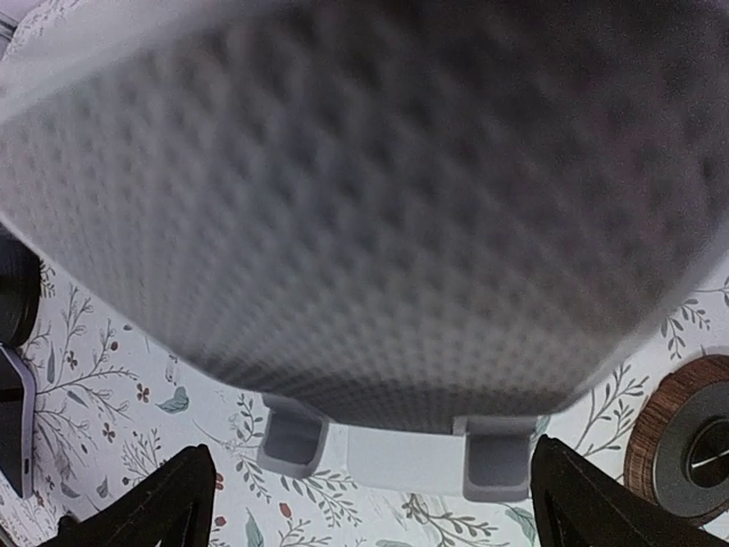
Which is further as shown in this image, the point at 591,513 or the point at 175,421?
the point at 175,421

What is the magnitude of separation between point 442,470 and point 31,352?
33.6cm

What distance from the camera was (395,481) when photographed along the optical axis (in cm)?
16.5

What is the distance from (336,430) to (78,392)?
0.205 metres

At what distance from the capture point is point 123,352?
21.2 centimetres

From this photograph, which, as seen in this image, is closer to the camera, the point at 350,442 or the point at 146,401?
the point at 350,442

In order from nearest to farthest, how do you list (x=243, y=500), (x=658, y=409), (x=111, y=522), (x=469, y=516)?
(x=111, y=522) → (x=658, y=409) → (x=469, y=516) → (x=243, y=500)

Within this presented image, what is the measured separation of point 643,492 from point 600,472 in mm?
116

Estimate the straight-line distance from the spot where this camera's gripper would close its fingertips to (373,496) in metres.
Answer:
0.094

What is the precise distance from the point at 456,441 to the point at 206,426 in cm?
13.4

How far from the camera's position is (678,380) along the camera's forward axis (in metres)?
0.134

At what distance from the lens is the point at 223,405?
0.191 meters

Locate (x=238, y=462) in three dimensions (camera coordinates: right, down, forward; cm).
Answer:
(-6.9, 10.4, 18.7)

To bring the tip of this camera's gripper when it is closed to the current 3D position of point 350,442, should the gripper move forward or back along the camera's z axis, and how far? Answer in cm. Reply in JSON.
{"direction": "forward", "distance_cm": 7.9}

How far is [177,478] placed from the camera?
0.074 metres

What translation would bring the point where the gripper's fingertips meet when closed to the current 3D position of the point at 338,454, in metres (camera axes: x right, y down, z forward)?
(-0.015, 0.036, 0.081)

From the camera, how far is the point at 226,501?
187 millimetres

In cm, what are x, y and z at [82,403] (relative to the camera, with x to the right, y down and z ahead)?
(-20.8, 9.7, 22.1)

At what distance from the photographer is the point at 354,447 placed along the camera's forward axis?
6.74 inches

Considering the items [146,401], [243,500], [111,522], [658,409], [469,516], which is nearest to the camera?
[111,522]

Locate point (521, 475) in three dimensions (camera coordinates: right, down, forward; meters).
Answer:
(0.033, 0.043, 0.070)

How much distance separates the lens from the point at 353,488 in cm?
17.1

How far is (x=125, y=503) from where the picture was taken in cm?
6.0

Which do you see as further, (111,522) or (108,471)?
(108,471)

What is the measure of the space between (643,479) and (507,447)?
0.128m

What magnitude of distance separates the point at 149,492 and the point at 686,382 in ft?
0.671

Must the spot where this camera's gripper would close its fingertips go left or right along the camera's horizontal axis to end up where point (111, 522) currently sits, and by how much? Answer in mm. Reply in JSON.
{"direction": "left", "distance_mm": 51}
